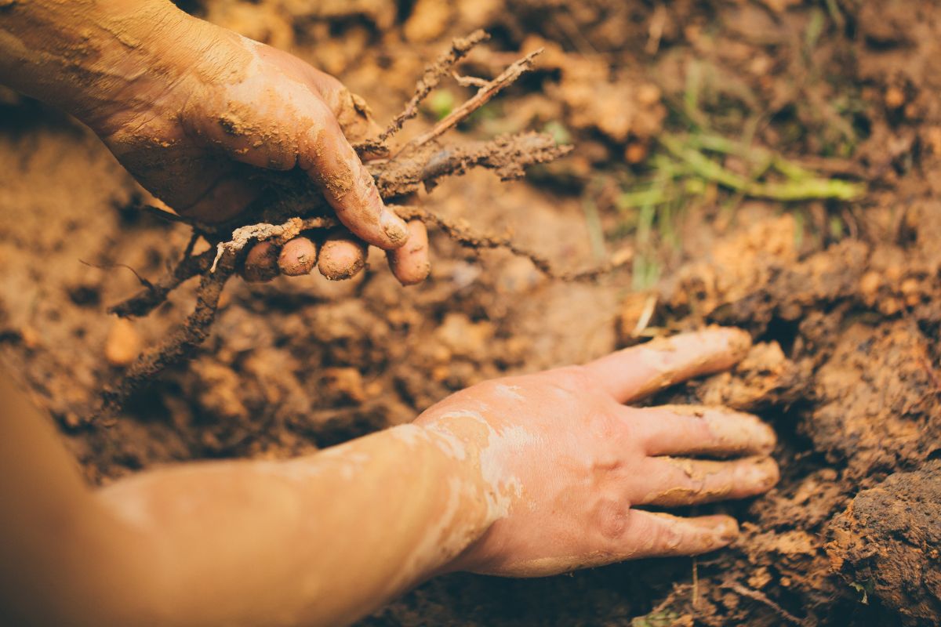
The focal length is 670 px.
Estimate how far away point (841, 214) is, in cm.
57.2
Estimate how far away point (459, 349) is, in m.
0.55
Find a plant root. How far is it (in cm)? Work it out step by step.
Position in the image: (314, 212)
Edges: (103, 400), (539, 50)
Apparent size = √((539 − 103)² + (400 − 50)²) = 559 px
Real size ≈ 36.0 cm
Distance = focal length × real size ÷ apparent size = 670 × 36.0 ÷ 559 = 43.1 cm
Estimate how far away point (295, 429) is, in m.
0.53
